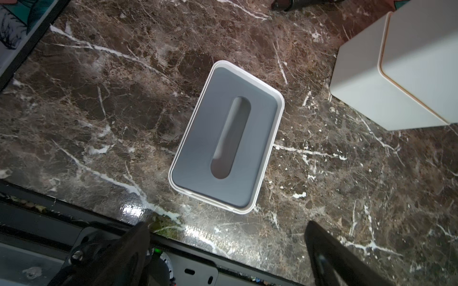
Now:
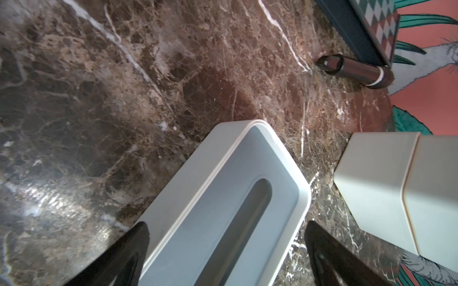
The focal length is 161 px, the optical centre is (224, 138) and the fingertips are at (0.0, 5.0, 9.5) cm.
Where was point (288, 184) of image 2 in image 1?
[263, 96]
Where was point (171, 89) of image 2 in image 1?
[172, 72]
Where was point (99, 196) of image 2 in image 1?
[156, 138]
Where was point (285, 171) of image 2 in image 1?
[256, 88]
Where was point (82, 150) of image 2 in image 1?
[141, 118]
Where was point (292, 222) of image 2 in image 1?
[274, 119]
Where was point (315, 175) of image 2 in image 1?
[307, 94]
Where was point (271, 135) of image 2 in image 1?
[232, 66]
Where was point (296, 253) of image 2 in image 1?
[312, 159]
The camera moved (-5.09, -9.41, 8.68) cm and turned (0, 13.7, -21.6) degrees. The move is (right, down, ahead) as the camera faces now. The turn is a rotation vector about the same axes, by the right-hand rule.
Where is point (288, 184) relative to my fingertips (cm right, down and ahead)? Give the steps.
Same point in image 1: (263, 96)
Lens distortion: small, but non-square pixels can throw off triangulation
Estimated depth ≈ 16.8 cm
Right of the camera ≈ 6.7 cm
Down from the camera ≈ 4.5 cm
Offset = (right, down, depth) - fingertips = (6.7, 4.5, 16.8) - (0.0, 5.0, 9.5) = (6.7, -0.5, 7.3) cm
If I closed now, would that point be between the fingertips? no
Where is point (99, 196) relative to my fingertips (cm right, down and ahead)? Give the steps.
Same point in image 1: (156, 138)
Lens distortion: small
Without the rotation = (156, 138) rotated by (0, -13.7, 21.6) degrees = (111, 101)
Disparity in y = 101 - 196 = -95 px
Pixels from centre = 101 - 138 = -37 px
Depth = (focal length · move down - pixels from centre · move ahead) / disparity = (161 · (-9.41) - (-37) · 8.68) / (-95) = (-1515.01 - (-321.16)) / (-95) = -1193.85 / (-95) = 12.6 cm
Right of the camera ≈ -9.8 cm
Down from the camera ≈ 4.3 cm
Offset = (right, down, depth) - fingertips = (-9.8, 4.3, 12.6) - (0.0, 5.0, 9.5) = (-9.8, -0.7, 3.1) cm
If I closed now, would that point be between the fingertips? no
